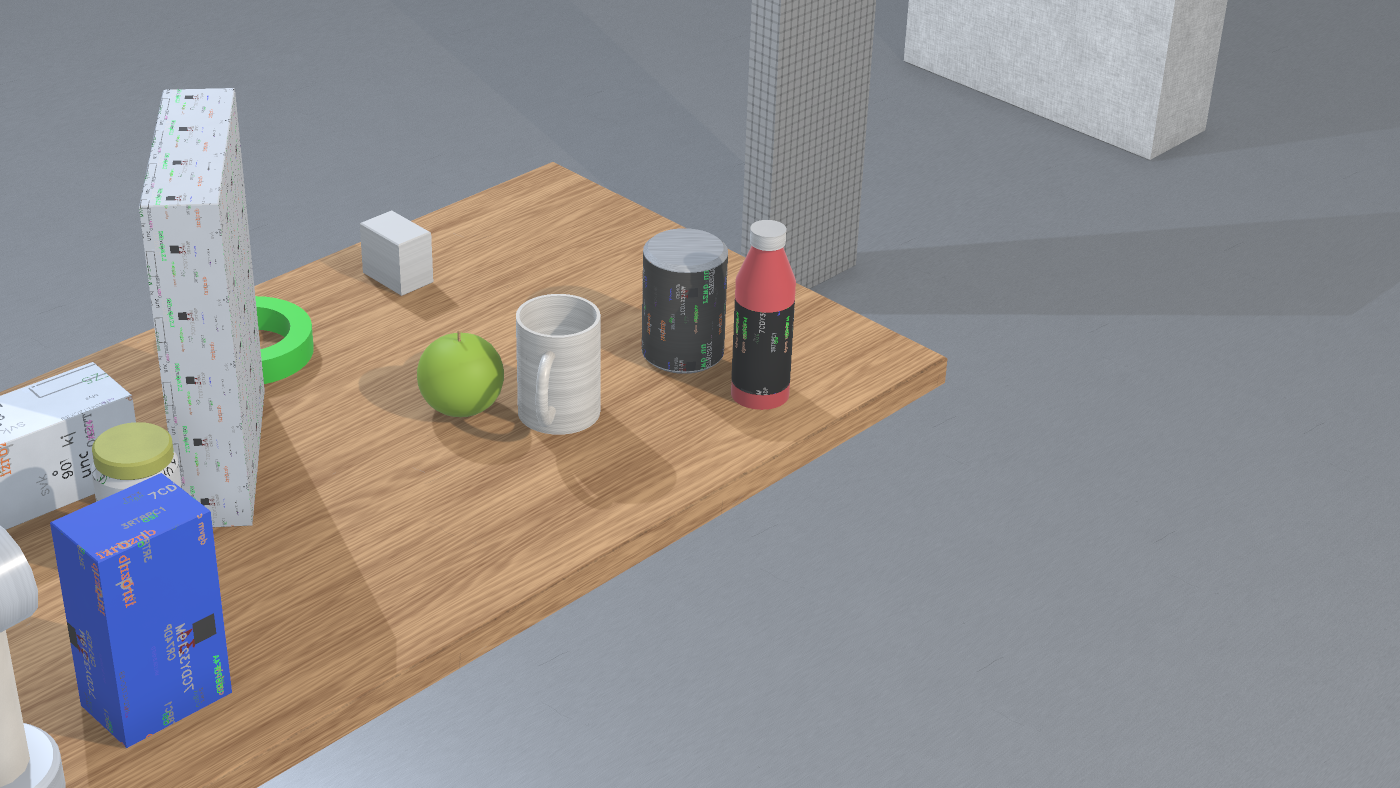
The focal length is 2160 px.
### Depth of the bottle at pixel (763, 320) from the viewer in m? Answer in a sentence.
From where the picture was taken, the bottle at pixel (763, 320) is about 1.82m away.

### Does the gap between the lens and the can at pixel (684, 300) exceed 3m? (yes/no)
No

### Quick check: how far is the bottle at pixel (763, 320) from the can at pixel (684, 300) in m? Answer in a sentence.
The distance of the bottle at pixel (763, 320) from the can at pixel (684, 300) is about 0.08m.

### Please give distance of the spot at (711, 590) from the mug at pixel (558, 363). [m] Answer in a sentence.
Between the spot at (711, 590) and the mug at pixel (558, 363), the distance is 0.91m.

### So how far away from us is the box at pixel (143, 607) in this picture in m? Answer in a sentence.
The range from the camera to the box at pixel (143, 607) is 1.45m.

### What's the depth of the mug at pixel (558, 363) in this frame in m? Answer in a sentence.
Relative to the camera, the mug at pixel (558, 363) sits at a depth of 1.79m.

### Estimate depth: the spot at (1359, 19). [m] Answer in a sentence.
From where the picture was taken, the spot at (1359, 19) is about 4.20m away.

